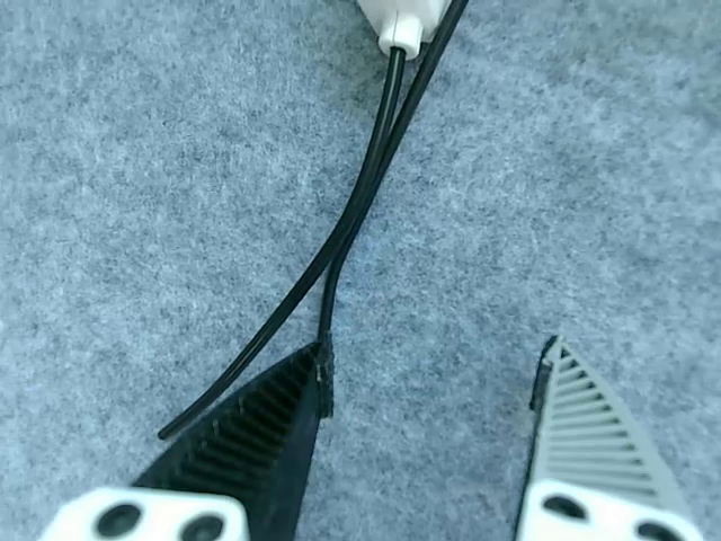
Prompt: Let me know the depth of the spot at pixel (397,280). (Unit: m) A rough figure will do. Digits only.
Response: 0.14

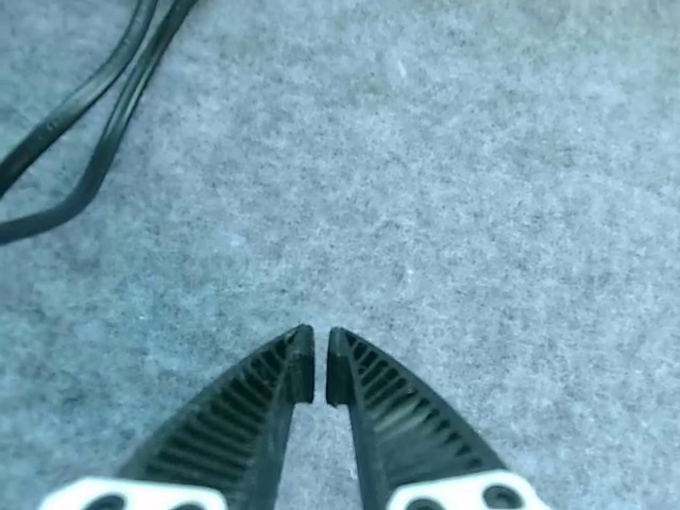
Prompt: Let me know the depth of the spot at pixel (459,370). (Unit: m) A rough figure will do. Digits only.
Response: 0.15

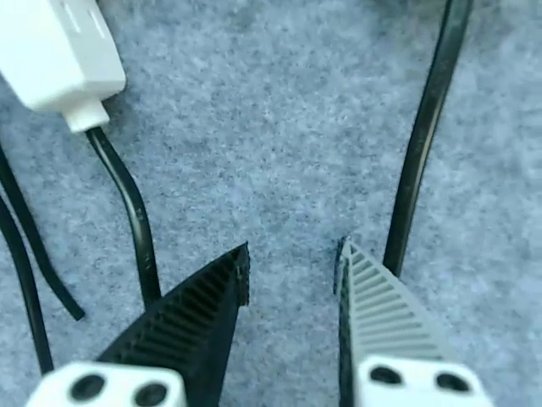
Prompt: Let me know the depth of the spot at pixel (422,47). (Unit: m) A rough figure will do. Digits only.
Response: 0.10

